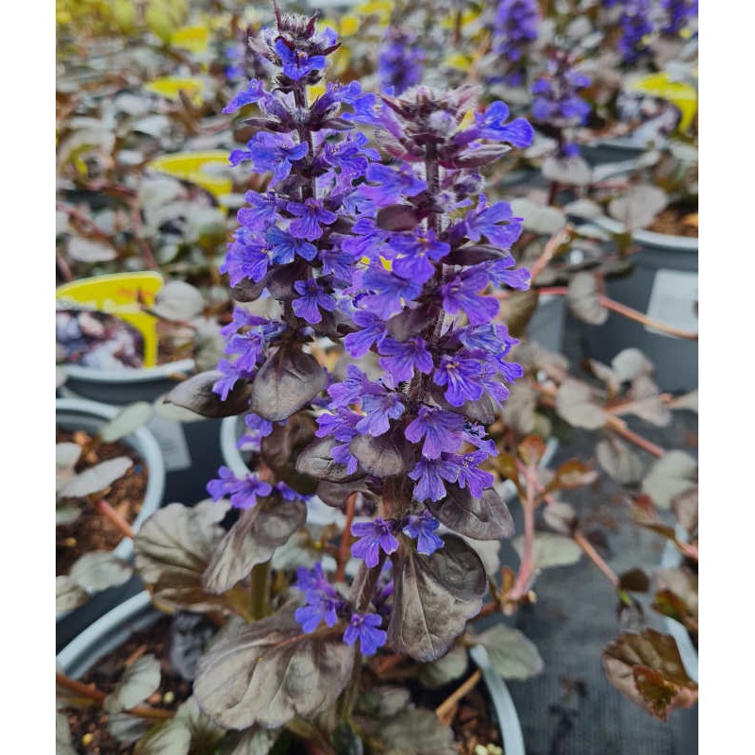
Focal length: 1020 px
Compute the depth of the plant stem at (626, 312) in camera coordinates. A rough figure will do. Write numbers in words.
eighteen inches
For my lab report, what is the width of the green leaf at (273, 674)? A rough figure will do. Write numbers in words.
one inch
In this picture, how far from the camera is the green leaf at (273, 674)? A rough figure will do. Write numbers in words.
eleven inches
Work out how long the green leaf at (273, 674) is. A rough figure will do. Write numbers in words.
two inches
